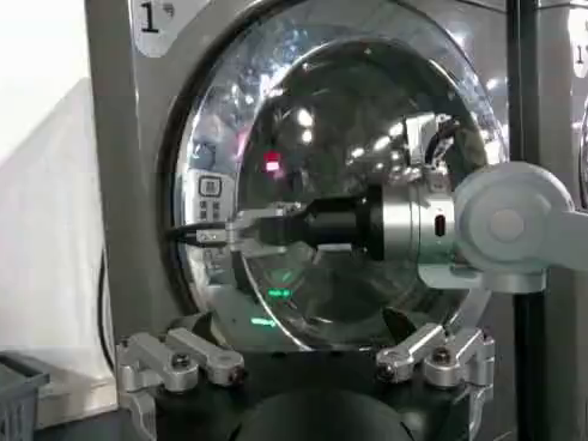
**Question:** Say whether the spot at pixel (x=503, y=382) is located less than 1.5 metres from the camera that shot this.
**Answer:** Yes

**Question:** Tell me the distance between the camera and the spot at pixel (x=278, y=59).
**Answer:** About 0.489 metres

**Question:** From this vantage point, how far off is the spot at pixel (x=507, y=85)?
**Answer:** About 0.730 metres

